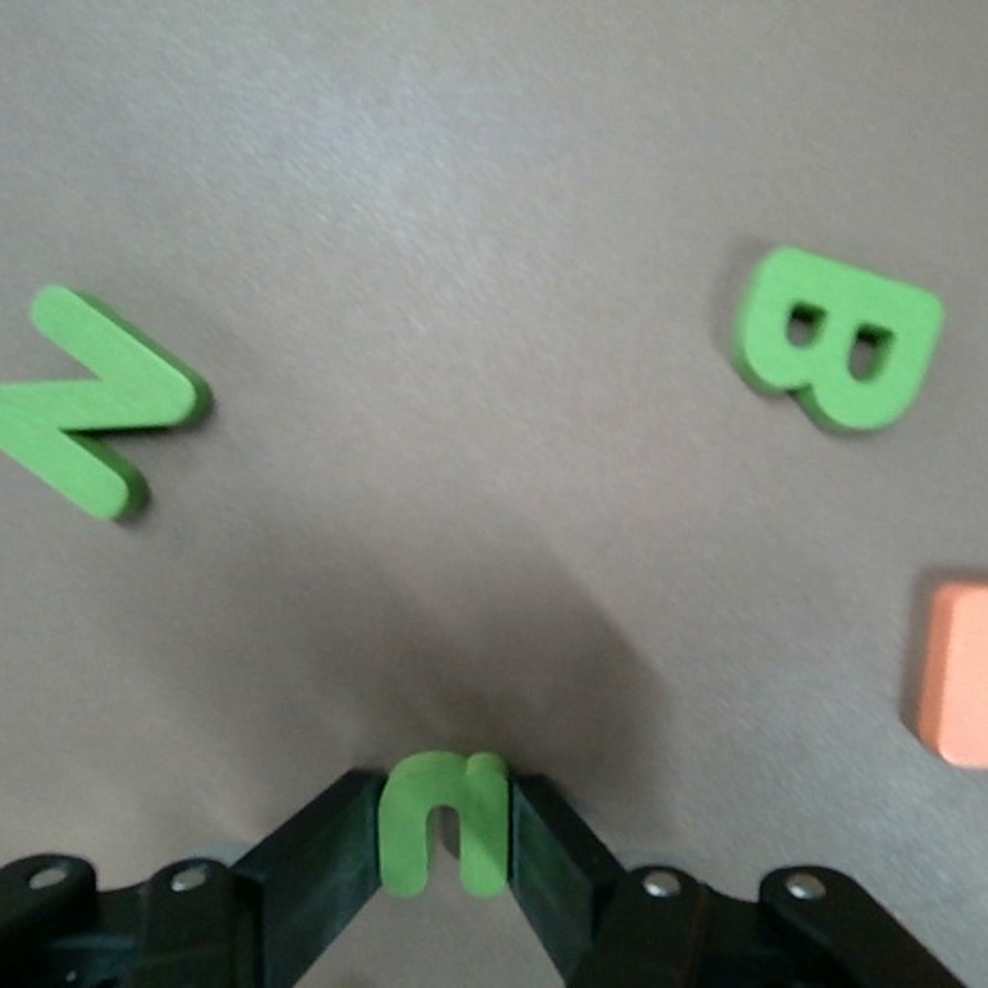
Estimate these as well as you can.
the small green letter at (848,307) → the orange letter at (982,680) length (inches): 2.7
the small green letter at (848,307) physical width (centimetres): 3.2
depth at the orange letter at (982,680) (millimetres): 142
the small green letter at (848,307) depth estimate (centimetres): 13.6
